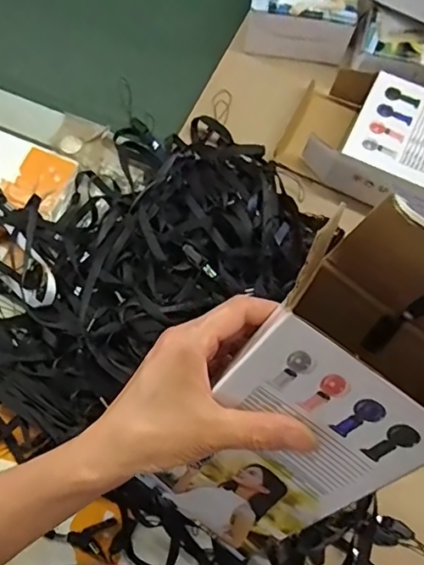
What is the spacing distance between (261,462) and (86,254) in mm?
252

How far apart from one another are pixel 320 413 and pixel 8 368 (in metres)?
0.27

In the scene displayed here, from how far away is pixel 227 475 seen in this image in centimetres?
30.2

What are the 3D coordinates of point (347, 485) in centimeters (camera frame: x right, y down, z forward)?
(7.0, 10.7, 26.2)

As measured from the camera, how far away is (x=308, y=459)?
268 mm

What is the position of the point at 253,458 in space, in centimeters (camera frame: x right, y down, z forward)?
(2.4, 10.3, 28.9)

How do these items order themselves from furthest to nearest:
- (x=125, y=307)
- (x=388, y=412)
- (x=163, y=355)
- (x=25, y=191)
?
(x=25, y=191) → (x=125, y=307) → (x=163, y=355) → (x=388, y=412)

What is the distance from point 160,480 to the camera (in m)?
0.33

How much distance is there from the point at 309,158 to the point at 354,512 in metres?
0.30

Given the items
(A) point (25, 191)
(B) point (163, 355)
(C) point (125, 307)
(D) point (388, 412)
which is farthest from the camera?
(A) point (25, 191)

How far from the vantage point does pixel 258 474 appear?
0.29m

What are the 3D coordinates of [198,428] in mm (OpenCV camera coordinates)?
(-7, 76, 255)

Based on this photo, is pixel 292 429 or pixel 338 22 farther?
pixel 338 22

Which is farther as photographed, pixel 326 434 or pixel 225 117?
pixel 225 117

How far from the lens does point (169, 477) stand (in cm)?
32.3

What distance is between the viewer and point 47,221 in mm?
469

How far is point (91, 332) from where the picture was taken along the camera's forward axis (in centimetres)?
39.5

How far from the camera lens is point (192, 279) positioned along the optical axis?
41.1cm

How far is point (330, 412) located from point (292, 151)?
0.32 meters

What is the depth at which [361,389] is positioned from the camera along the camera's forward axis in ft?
0.76

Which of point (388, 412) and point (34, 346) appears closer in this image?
point (388, 412)

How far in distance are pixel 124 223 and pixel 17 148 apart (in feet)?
0.51

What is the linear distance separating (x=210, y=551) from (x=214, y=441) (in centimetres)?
18.5
